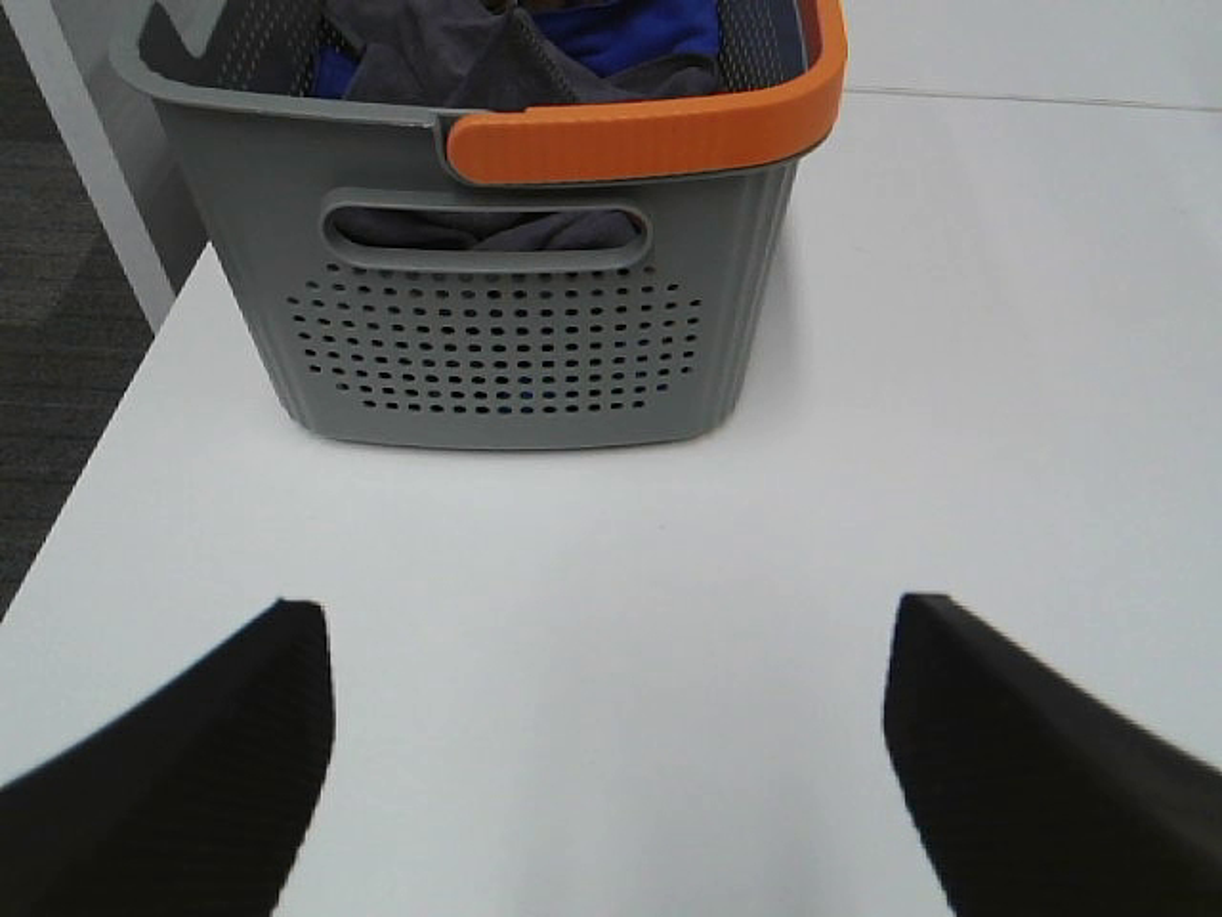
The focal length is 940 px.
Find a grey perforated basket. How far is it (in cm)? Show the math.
Position in the image: (409, 348)
Endpoints: (183, 172), (745, 358)
Size in the image = √((745 − 183)² + (358 − 172)²) = 592 px
Real size ≈ 24.1 cm
Depth = focal length × real size ÷ size in the image = 940 × 24.1 ÷ 592 = 38.3 cm
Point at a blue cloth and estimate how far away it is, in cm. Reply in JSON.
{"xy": [613, 37], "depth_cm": 58.7}
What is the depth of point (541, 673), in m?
0.39
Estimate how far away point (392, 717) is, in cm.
37.3
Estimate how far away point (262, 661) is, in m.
0.10
